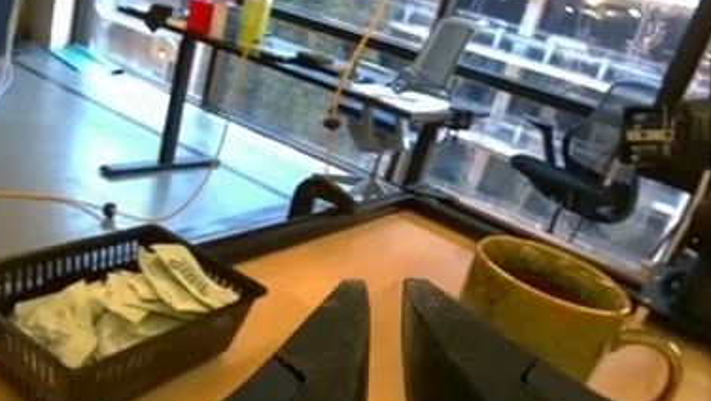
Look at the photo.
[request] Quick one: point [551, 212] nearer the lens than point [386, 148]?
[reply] no
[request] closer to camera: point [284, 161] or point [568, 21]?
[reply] point [568, 21]
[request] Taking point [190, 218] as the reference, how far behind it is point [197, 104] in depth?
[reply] 5.0 feet
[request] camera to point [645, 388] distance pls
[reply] 1.8 feet
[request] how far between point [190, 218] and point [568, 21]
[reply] 7.4 feet
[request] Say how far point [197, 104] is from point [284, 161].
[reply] 2.8 feet
